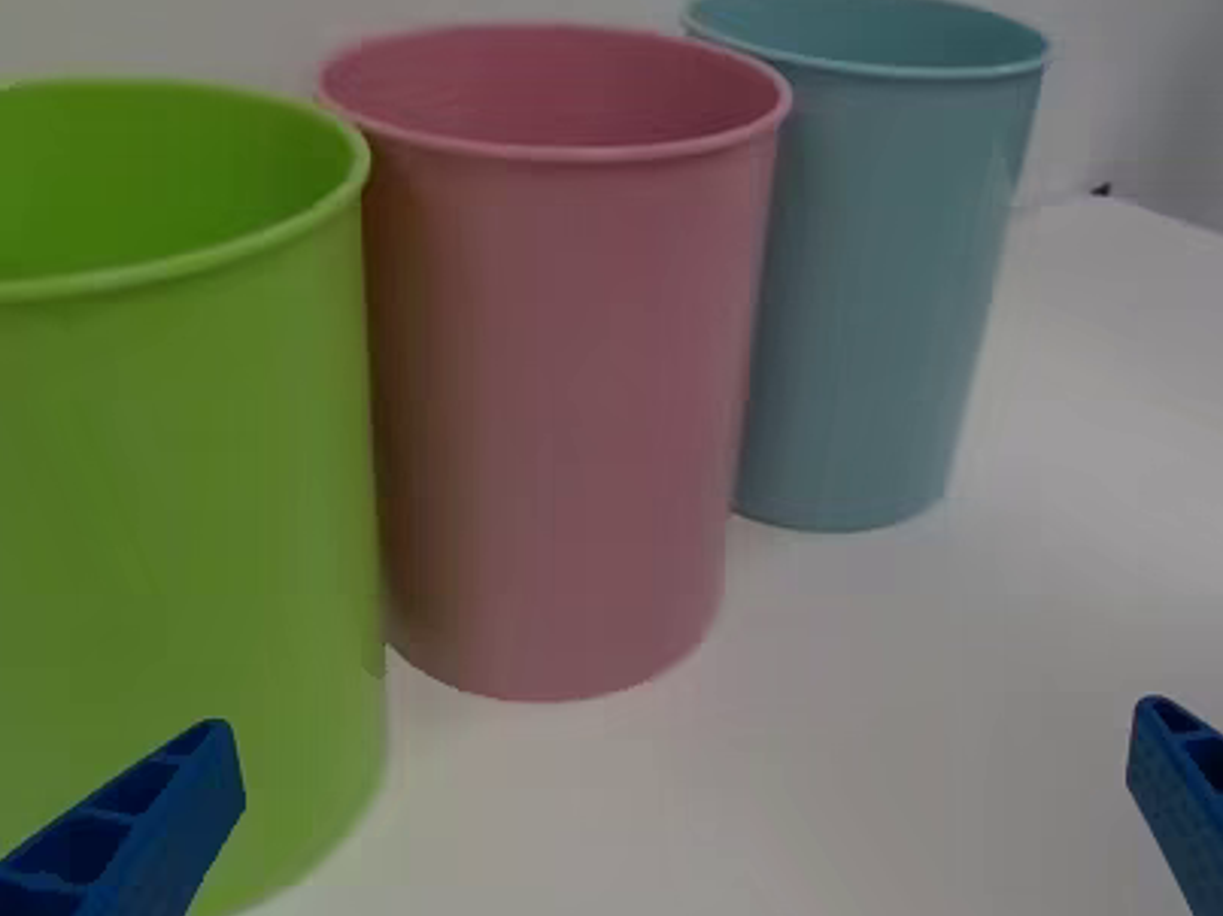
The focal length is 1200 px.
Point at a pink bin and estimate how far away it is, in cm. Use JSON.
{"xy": [562, 283], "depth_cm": 36.9}
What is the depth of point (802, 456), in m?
0.547
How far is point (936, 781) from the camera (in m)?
0.440
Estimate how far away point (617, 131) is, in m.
0.495
